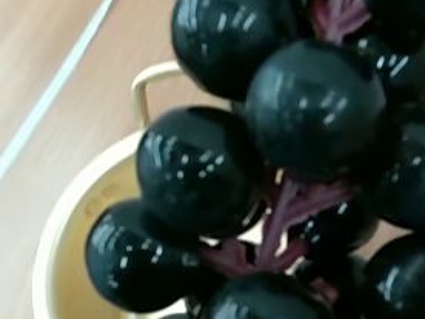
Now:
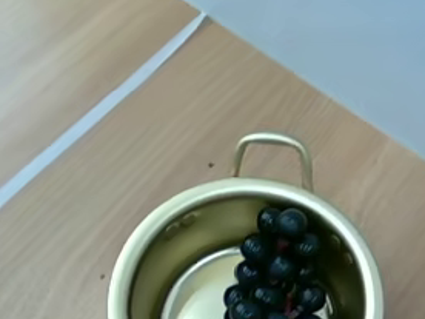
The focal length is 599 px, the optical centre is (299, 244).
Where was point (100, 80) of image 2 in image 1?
[34, 82]
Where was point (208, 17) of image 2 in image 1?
out of view
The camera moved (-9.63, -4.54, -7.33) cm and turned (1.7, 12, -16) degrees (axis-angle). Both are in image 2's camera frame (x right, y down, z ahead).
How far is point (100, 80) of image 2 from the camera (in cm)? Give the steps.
Match in image 1: (34, 82)
Lens distortion: small
With the camera's turn undone = (34, 82) rotated by (-1.7, -12, 16) degrees = (-66, -9)
Disparity in x = -66 - 100 = -166 px
Pixels from centre = -66 - 299 = -365 px
Depth = (focal length * move right - pixels from centre * move ahead) / disparity = (599 * (-9.63) - (-365) * (-7.33)) / (-166) = (-5768.37 - 2675.45) / (-166) = -8443.82 / (-166) = 50.9 cm
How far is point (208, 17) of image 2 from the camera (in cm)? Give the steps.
Match in image 1: out of view, so can't triangulate
Estimated depth ≈ 53.9 cm
